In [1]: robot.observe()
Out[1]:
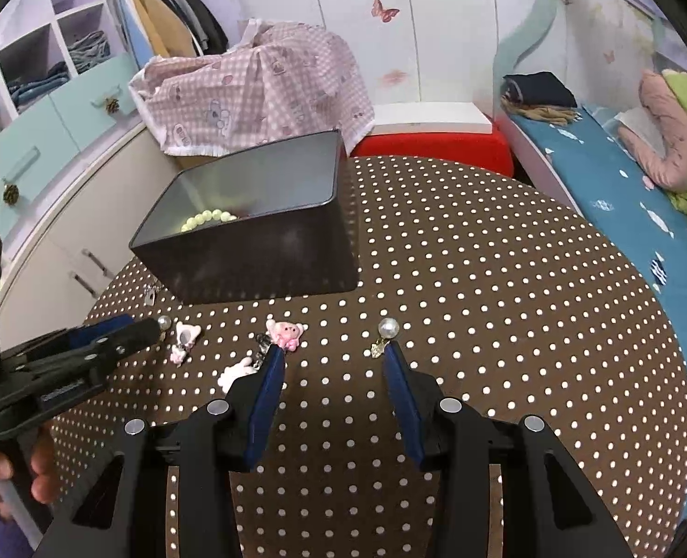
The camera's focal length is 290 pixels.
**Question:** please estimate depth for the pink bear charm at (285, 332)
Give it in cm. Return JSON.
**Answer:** {"value_cm": 15.6}

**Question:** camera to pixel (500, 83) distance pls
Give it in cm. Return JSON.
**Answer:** {"value_cm": 99.1}

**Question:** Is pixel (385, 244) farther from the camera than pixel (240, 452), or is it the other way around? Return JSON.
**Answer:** {"value": "pixel (385, 244)"}

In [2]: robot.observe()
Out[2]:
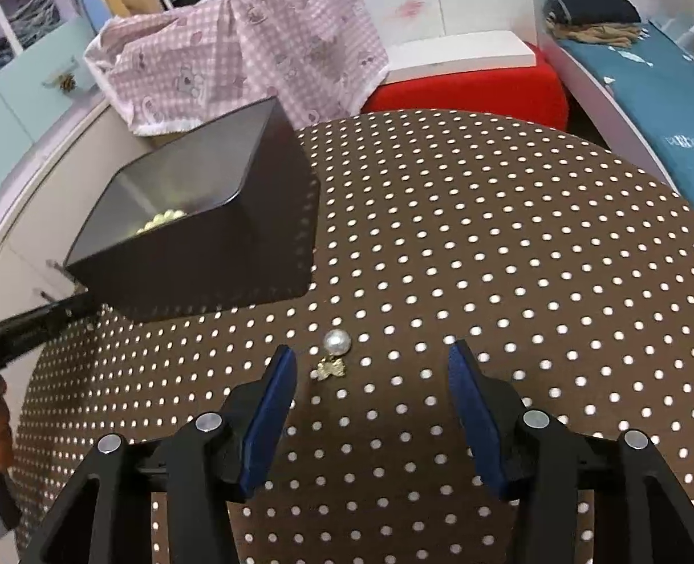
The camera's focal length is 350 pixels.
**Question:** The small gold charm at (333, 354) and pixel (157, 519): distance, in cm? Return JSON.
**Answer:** {"value_cm": 13.1}

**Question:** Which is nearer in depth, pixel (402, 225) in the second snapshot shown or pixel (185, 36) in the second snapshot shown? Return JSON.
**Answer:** {"value": "pixel (402, 225) in the second snapshot shown"}

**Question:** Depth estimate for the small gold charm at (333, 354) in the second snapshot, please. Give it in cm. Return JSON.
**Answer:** {"value_cm": 15.1}

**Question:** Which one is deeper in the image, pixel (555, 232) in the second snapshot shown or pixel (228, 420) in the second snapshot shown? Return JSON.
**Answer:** {"value": "pixel (555, 232) in the second snapshot shown"}

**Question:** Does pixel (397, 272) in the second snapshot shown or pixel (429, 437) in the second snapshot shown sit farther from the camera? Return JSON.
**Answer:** {"value": "pixel (397, 272) in the second snapshot shown"}

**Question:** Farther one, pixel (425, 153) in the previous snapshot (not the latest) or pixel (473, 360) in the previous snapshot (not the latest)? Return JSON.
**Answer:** {"value": "pixel (425, 153) in the previous snapshot (not the latest)"}

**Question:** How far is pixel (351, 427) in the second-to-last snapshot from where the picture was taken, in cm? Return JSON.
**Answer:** {"value_cm": 12.9}

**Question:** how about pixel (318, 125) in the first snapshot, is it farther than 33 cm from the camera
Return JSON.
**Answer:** {"value": true}

